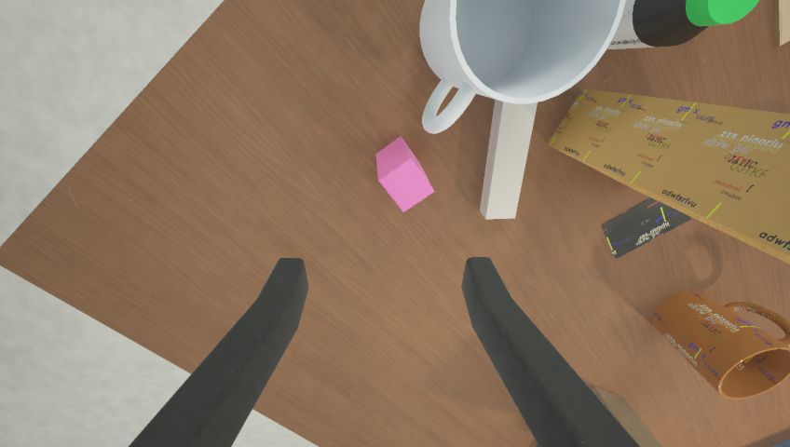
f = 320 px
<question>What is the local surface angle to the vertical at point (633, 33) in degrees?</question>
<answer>0</answer>
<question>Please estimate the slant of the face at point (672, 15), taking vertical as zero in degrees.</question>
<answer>30</answer>
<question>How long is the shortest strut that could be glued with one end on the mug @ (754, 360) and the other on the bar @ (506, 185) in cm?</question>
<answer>25.6</answer>
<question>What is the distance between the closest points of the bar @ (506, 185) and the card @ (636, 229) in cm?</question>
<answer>10.9</answer>
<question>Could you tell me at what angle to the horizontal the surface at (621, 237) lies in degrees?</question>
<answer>0</answer>
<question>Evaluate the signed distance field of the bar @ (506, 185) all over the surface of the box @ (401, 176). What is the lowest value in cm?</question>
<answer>6.3</answer>
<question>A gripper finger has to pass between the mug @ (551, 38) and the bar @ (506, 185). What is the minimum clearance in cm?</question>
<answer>0.4</answer>
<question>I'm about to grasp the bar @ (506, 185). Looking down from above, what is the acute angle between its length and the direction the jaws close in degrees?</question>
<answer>90</answer>
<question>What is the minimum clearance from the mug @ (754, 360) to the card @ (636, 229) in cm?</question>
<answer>10.0</answer>
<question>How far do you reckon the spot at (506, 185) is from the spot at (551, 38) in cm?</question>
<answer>11.7</answer>
